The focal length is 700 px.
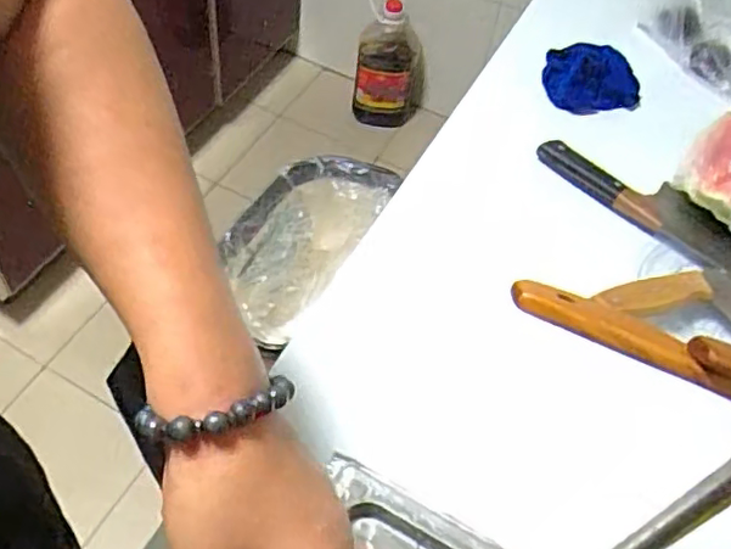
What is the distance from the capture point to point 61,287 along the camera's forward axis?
4.959 ft

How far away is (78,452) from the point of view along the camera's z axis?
1396mm

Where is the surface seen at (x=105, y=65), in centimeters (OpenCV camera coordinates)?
(-11.4, -9.1, 29.6)

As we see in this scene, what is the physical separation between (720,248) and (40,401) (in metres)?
1.267

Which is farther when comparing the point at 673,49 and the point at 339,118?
the point at 339,118

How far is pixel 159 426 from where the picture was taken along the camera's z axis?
273 mm

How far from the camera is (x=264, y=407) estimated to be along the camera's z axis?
286mm

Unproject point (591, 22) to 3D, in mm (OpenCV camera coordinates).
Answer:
(267, -301, 847)

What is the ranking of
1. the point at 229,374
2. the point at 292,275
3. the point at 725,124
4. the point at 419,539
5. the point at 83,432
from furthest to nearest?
the point at 83,432 > the point at 292,275 > the point at 725,124 > the point at 419,539 > the point at 229,374

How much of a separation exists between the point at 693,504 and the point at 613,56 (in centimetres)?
56.2

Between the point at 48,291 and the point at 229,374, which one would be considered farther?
the point at 48,291

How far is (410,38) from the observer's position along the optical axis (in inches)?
67.77

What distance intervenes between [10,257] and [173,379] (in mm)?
1194

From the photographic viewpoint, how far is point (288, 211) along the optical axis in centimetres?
78.4

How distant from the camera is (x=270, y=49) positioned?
6.745 ft

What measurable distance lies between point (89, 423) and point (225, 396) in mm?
1275

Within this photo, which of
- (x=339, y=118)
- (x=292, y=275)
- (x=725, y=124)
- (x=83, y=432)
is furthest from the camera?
(x=339, y=118)

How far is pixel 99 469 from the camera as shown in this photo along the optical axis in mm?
1388

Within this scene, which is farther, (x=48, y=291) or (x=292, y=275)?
(x=48, y=291)

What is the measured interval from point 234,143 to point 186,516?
174.4 centimetres

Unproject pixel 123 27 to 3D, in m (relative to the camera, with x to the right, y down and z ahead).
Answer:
(-0.111, -0.113, 0.309)

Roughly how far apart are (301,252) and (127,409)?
0.548 m

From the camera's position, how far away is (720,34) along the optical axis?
0.813 meters
